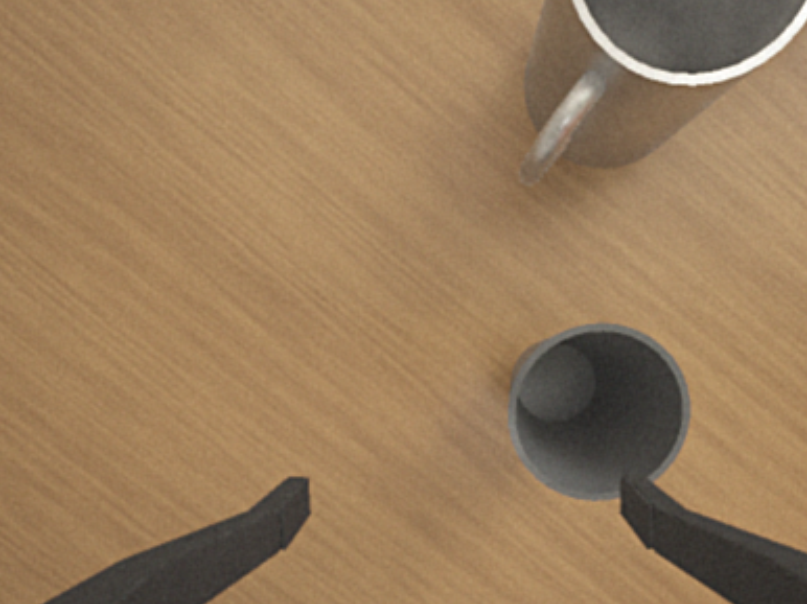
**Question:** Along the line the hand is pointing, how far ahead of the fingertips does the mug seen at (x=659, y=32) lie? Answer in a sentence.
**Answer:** Looking down the gripper's axis, the fingertips are behind the mug seen at (x=659, y=32) by 12.2 cm.

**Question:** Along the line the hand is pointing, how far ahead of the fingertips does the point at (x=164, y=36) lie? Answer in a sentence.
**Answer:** Looking down the gripper's axis, the fingertips are behind the point at (x=164, y=36) by 12.4 cm.

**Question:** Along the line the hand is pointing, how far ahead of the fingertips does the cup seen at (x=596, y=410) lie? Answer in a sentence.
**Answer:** Looking down the gripper's axis, the fingertips are behind the cup seen at (x=596, y=410) by 10.6 cm.

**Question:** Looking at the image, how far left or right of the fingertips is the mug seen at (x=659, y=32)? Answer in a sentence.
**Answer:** The lateral move that lines the hand up with the mug seen at (x=659, y=32) is 10.2 cm right.

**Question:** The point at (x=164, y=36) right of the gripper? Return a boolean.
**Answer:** false

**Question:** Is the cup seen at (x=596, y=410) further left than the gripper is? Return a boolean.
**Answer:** false

